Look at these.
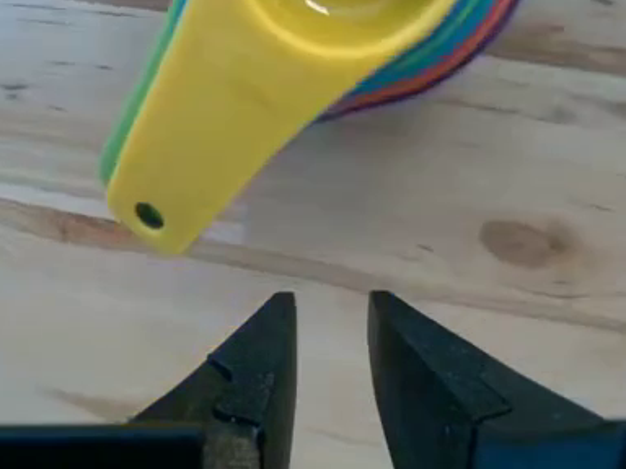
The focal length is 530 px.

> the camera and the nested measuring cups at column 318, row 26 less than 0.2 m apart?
yes
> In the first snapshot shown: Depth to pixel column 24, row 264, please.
0.242 m
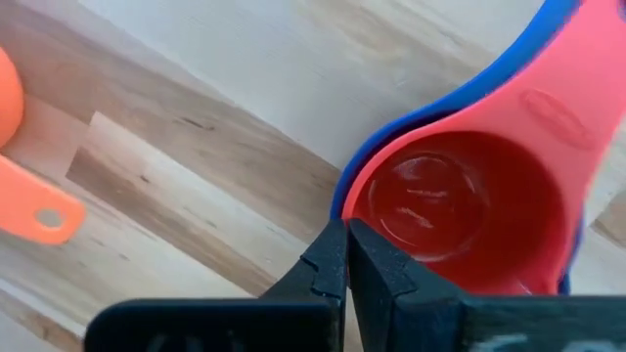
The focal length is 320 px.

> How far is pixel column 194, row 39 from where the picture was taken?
0.159 m
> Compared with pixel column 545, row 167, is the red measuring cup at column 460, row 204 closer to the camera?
no
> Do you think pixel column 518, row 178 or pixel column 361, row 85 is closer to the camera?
pixel column 518, row 178
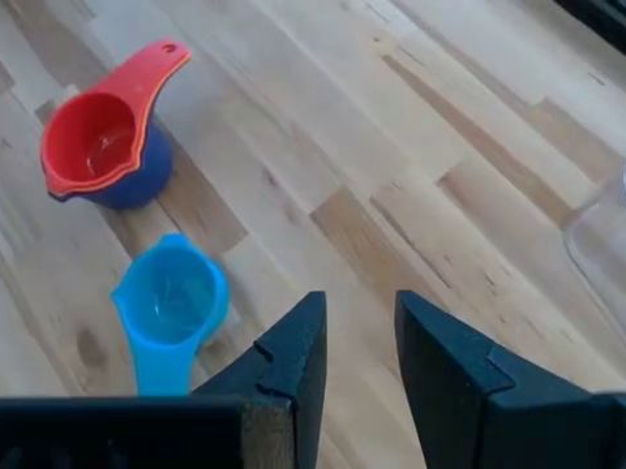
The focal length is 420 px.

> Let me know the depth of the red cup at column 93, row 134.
0.339 m
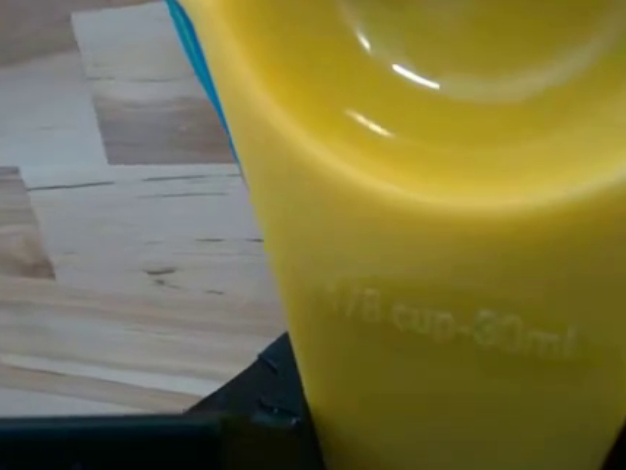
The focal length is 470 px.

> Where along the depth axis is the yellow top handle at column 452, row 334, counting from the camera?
0.050 m
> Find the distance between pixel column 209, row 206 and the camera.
0.149 m
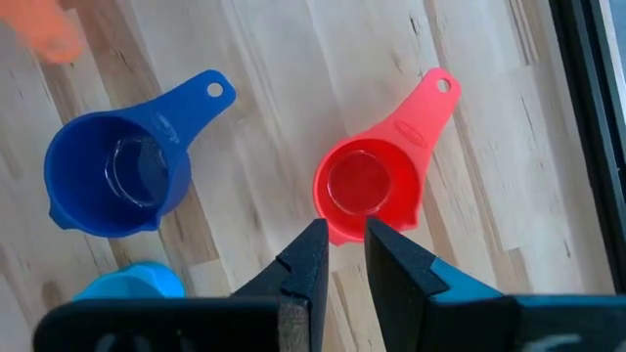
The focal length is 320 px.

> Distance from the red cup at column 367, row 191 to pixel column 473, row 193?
0.090 m
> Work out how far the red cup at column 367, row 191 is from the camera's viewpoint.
0.264 m
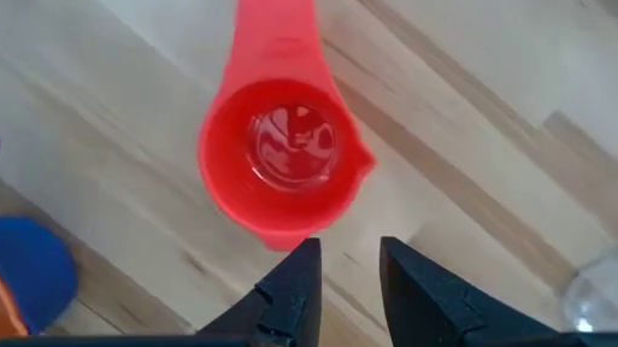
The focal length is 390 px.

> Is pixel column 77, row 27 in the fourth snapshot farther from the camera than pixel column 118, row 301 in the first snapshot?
no
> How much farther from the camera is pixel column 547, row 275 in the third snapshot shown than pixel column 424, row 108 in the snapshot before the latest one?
0.079 m
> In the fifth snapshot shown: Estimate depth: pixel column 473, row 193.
0.266 m
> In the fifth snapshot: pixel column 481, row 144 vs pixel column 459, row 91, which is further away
pixel column 481, row 144
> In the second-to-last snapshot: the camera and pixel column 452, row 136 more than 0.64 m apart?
no
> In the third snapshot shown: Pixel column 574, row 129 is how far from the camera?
0.318 m
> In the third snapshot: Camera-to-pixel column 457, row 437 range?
0.068 m
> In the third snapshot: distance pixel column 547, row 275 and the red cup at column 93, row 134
0.360 m
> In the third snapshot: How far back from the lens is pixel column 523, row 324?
0.290 m
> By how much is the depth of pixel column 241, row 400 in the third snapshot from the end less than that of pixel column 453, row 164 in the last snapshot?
0.151 m
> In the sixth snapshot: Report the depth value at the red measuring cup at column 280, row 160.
0.220 m
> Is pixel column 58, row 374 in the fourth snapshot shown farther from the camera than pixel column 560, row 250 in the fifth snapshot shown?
no
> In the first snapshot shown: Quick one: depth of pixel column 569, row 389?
0.227 m
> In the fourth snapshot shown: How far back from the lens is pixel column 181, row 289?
0.166 m
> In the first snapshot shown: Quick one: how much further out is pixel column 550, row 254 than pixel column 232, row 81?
0.081 m
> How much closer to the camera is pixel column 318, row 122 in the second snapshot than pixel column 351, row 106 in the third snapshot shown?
0.190 m
